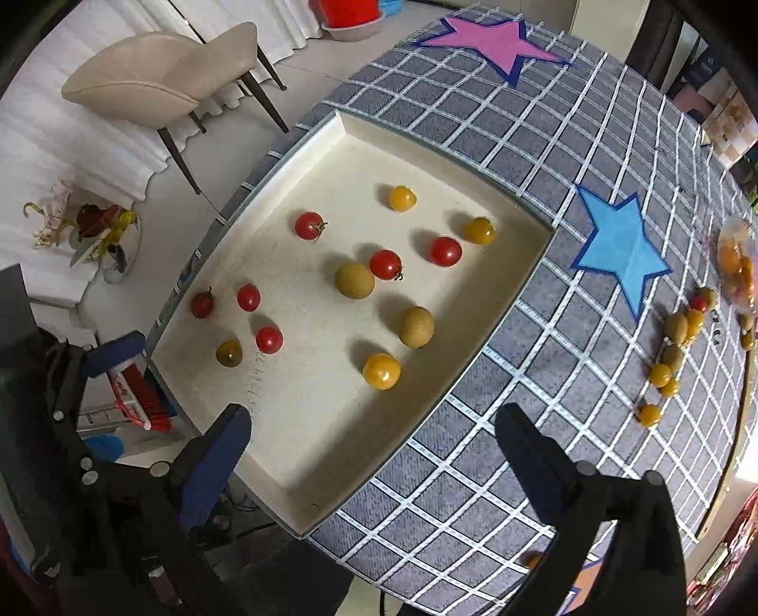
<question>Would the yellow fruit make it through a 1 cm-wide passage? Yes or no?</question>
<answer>no</answer>
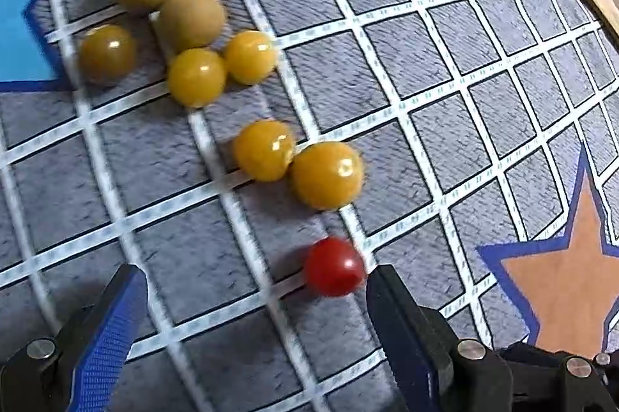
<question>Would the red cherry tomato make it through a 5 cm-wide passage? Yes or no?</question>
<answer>yes</answer>
